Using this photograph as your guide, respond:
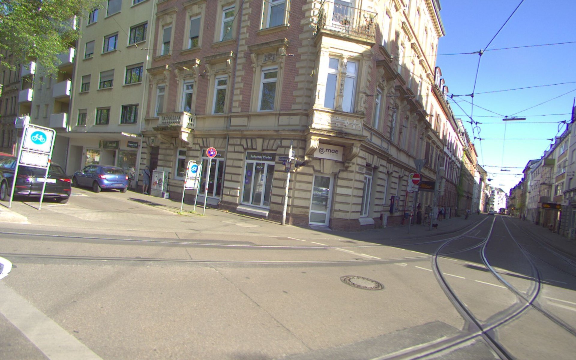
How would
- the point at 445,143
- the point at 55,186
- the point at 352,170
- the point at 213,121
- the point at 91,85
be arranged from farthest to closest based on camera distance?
the point at 445,143 > the point at 91,85 > the point at 213,121 > the point at 352,170 > the point at 55,186

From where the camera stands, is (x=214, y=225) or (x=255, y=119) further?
(x=255, y=119)

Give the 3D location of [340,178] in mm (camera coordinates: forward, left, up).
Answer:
(13205, -2279, 433)

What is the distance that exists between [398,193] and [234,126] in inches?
484

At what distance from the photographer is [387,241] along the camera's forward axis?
1190cm

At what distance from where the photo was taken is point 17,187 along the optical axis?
8.91 m

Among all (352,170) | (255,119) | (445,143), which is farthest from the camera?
(445,143)

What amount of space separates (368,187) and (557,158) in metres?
44.5

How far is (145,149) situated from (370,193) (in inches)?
569

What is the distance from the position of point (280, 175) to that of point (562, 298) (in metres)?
9.69

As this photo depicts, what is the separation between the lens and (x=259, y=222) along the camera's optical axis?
40.8 ft

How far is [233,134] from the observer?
14900 millimetres

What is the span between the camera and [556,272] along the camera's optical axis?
31.1ft

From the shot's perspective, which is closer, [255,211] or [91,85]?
[255,211]

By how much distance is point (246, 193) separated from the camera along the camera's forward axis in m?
14.6

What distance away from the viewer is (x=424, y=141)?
24802 millimetres

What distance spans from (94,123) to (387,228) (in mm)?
23382

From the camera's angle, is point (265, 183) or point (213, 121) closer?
point (265, 183)

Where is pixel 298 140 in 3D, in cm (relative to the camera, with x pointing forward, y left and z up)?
(1278, -41, 196)

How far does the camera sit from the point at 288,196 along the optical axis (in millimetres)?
12864

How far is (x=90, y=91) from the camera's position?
2433 cm

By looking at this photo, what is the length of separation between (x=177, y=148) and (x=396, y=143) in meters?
13.4

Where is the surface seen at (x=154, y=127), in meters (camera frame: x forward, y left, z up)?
(18.91, 8.60, 3.72)
